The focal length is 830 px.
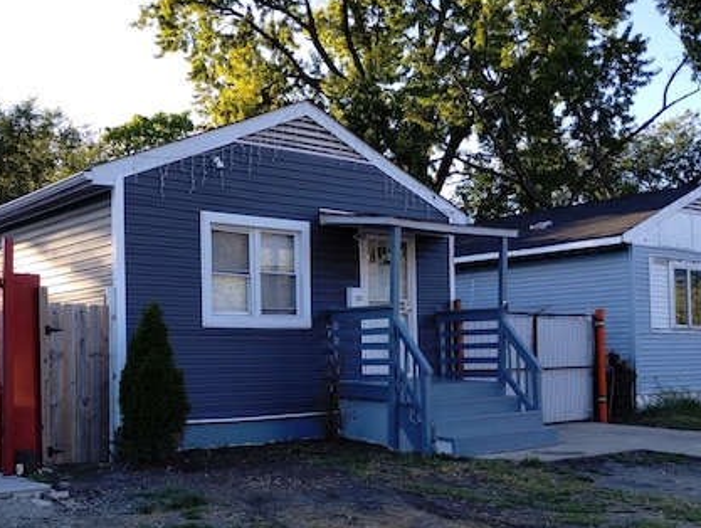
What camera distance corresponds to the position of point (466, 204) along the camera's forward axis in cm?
3366

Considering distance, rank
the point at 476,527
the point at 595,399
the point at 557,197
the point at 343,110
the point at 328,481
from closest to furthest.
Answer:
1. the point at 476,527
2. the point at 328,481
3. the point at 595,399
4. the point at 343,110
5. the point at 557,197

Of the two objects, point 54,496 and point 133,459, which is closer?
point 54,496

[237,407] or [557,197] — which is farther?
[557,197]

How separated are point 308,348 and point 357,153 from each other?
10.1ft

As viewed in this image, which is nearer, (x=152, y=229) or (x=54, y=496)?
(x=54, y=496)

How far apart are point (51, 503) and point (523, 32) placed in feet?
75.5

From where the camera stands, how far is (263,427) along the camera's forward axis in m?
10.7

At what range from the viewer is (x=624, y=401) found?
15321 mm

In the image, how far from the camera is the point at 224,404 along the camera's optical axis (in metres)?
10.3

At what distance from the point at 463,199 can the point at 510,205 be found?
1.86m

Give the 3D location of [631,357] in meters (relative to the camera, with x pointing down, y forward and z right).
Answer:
(1.75, 15.70, 5.22)

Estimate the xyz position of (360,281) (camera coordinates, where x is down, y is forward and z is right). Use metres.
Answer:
(0.26, 12.02, 0.14)

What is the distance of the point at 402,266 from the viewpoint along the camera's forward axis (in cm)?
1263

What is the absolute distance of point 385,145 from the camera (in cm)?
2714

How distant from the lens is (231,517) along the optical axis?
639 centimetres

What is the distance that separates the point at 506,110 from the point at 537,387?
59.3 ft

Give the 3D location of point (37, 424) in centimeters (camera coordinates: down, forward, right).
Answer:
(168, 839, -327)

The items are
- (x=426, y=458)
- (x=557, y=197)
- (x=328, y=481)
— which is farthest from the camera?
(x=557, y=197)

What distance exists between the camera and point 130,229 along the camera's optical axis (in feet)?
31.9

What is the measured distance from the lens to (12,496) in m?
6.98

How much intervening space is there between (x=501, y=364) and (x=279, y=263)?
11.4 ft

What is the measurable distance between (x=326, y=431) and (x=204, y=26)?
22025 millimetres
